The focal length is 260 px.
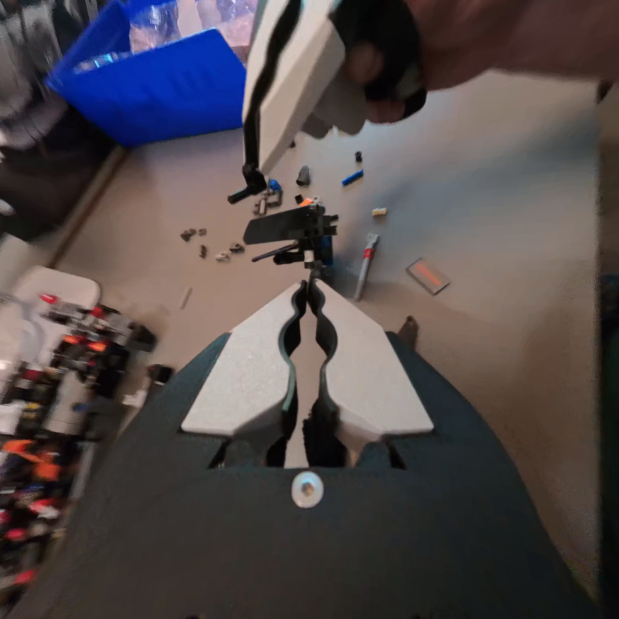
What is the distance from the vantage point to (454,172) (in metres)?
0.239

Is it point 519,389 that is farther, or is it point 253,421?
point 519,389

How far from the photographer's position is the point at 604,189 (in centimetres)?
91.4

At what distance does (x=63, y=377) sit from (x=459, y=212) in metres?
0.395

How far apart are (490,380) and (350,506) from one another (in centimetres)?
16.9

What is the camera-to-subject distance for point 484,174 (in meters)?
0.230

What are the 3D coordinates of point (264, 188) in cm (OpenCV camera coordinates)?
(-2.4, -6.6, 14.2)

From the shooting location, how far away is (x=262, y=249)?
10.64 inches

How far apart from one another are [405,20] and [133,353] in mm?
325

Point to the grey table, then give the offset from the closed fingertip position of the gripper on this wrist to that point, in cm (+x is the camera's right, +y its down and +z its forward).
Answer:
(486, 207), offset (14.8, -7.0, 6.6)

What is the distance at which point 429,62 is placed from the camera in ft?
0.571

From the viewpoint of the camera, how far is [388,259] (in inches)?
8.89

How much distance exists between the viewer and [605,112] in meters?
0.993

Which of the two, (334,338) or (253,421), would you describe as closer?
(253,421)

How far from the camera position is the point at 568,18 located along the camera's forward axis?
146 mm

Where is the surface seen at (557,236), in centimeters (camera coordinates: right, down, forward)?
(18.5, -5.5, 19.4)

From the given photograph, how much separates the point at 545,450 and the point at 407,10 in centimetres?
24.1

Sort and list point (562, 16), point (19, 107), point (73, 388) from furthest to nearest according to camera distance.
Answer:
point (19, 107) > point (73, 388) > point (562, 16)
